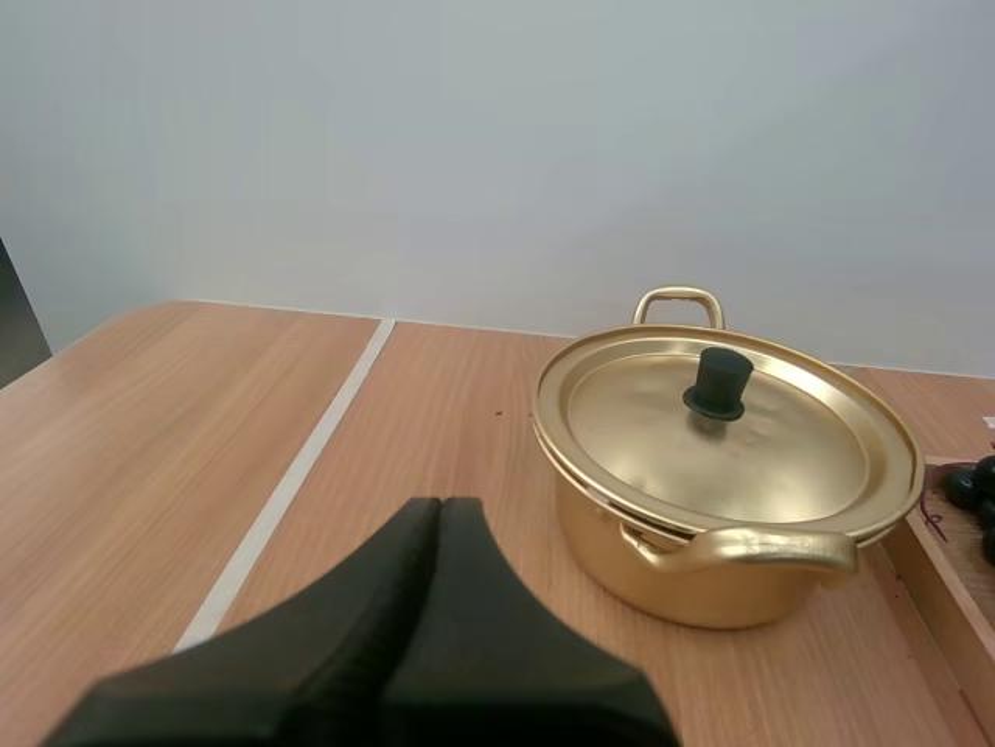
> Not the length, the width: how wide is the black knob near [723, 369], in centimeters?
2.0 cm
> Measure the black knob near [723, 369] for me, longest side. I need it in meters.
0.031 m
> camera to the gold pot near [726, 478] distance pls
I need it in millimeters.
241 mm
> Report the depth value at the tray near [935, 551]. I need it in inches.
10.9 in
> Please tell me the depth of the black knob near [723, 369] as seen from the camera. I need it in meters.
0.261 m
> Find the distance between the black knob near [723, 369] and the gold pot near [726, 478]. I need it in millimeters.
48 mm
